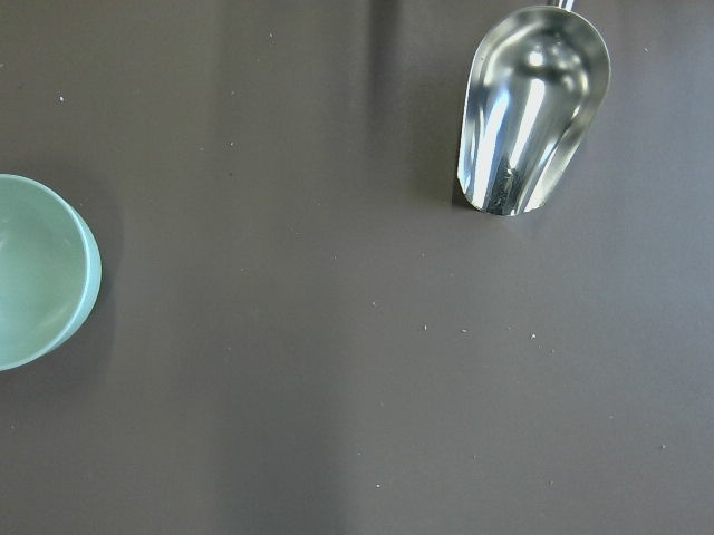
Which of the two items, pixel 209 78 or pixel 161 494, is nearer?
pixel 161 494

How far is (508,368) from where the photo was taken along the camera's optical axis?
386mm

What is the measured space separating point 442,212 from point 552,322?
4.63 inches

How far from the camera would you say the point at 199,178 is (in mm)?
408

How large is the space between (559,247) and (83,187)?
377 mm

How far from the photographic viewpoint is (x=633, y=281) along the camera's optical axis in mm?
389

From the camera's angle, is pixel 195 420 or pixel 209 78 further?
pixel 209 78

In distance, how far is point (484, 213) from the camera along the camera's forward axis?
0.40 meters

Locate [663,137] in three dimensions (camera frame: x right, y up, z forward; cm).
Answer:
(23.6, 9.9, 39.8)

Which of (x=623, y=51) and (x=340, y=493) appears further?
(x=623, y=51)

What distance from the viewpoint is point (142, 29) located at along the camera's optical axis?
42.1cm

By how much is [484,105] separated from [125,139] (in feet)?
0.93

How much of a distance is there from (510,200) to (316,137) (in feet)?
0.52

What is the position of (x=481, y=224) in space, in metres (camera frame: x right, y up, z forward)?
(0.095, 0.032, 0.397)

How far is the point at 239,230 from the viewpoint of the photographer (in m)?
0.40

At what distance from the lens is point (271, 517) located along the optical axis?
1.252 feet

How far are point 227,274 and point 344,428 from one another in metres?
0.15

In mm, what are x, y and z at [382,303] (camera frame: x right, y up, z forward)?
(18, -29, 394)

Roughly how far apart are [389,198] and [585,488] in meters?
0.26

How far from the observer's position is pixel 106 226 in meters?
0.41

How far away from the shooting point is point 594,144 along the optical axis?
400 millimetres
